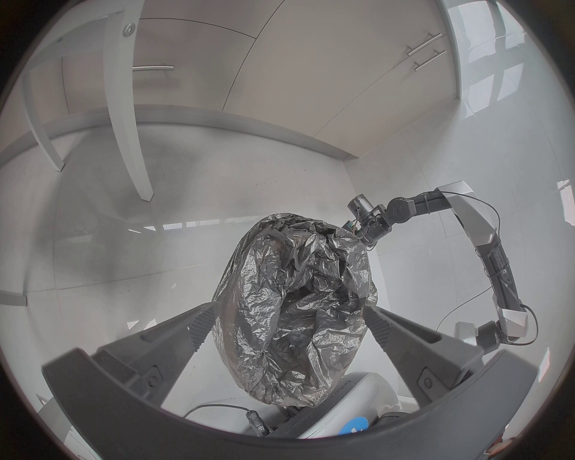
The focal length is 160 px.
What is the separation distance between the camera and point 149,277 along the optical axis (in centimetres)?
26.1

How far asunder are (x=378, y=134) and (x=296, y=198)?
568 mm

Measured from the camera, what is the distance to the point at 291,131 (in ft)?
1.980

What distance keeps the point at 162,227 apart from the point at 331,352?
414 mm

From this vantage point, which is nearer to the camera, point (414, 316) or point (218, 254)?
point (218, 254)

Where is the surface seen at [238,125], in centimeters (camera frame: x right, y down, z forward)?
(-18.4, -39.1, 49.5)

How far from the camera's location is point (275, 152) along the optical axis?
0.603 metres

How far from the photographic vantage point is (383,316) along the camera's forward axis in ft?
0.236

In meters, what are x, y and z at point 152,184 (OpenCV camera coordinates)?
(-0.349, -0.119, 0.312)

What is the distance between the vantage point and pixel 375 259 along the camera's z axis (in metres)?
0.818

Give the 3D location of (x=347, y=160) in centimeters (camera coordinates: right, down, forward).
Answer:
(39.7, -46.3, 93.7)

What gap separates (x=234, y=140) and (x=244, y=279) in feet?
1.806

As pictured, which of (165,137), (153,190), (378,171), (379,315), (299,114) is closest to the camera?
(379,315)

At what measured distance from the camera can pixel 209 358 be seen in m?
0.263

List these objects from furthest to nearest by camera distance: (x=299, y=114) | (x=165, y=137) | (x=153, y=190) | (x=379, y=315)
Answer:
(x=299, y=114)
(x=165, y=137)
(x=153, y=190)
(x=379, y=315)

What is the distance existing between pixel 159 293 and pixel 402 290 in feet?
3.433

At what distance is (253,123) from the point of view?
506mm

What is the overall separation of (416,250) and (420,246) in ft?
0.101

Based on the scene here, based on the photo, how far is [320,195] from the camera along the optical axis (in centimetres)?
69.1

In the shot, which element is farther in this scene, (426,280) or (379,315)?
(426,280)

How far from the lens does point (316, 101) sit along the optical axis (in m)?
0.424

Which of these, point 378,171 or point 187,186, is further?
point 378,171

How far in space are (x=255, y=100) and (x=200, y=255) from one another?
465 millimetres
